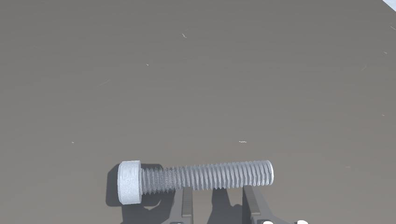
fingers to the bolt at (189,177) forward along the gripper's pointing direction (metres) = 0.047
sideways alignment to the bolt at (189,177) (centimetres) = left by 1.7
